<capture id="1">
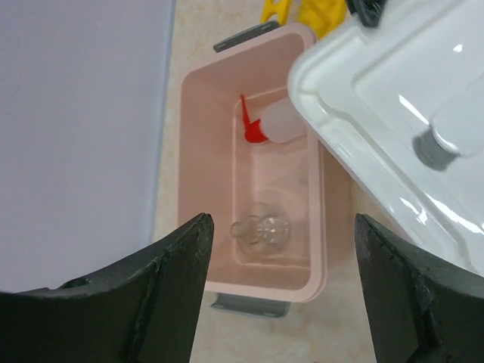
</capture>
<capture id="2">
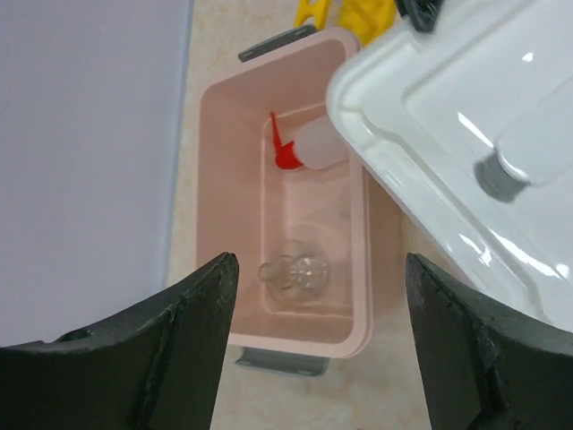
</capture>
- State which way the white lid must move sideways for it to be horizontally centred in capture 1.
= left
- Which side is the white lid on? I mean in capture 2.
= right
